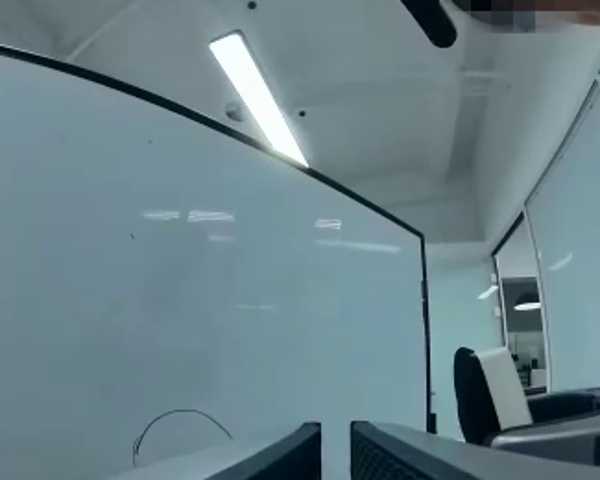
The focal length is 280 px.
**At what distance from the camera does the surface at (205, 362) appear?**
0.385 meters

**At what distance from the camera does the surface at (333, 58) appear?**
1.978 meters

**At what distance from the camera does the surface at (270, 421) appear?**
0.404 meters

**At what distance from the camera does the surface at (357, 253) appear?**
0.652 meters

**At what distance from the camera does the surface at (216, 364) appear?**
0.394 meters

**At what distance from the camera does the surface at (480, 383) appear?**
0.131 meters

